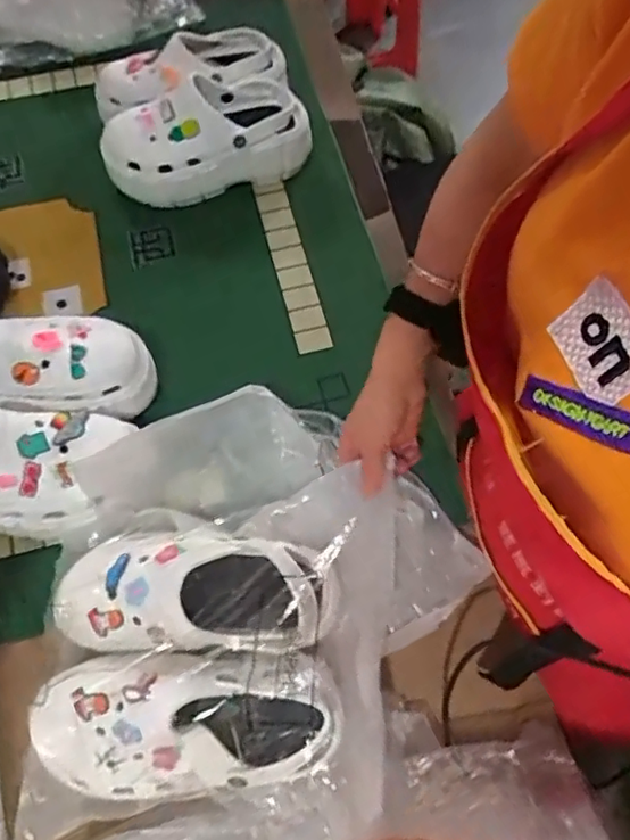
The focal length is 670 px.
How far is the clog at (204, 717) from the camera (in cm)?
52.0
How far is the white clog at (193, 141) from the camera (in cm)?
84.7
